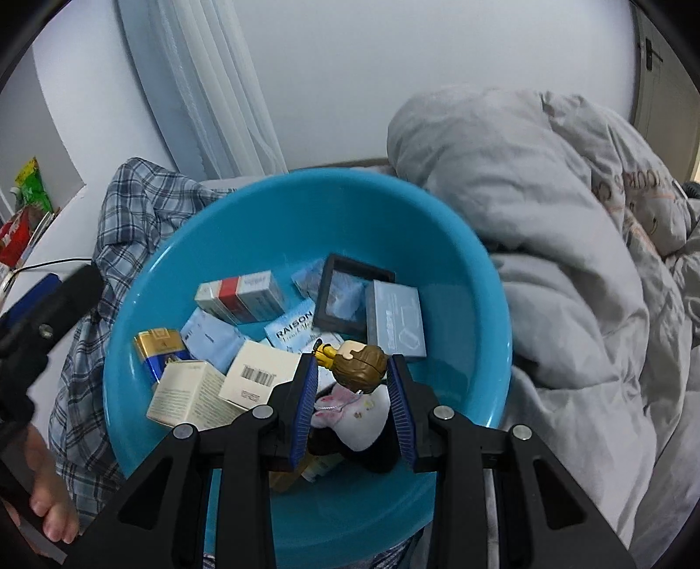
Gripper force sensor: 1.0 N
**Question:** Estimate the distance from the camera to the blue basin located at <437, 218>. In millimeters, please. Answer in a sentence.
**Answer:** The blue basin located at <437, 218> has a depth from the camera of 196 millimetres.

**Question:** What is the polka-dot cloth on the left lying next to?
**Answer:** It's plaid, not polka-dot, and lies beside the basin.

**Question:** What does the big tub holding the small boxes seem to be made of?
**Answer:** It seems to be made of plastic.

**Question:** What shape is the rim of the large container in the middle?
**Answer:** The rim is round.

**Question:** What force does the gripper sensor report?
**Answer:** The gripper force sensor reports 1.0 N.

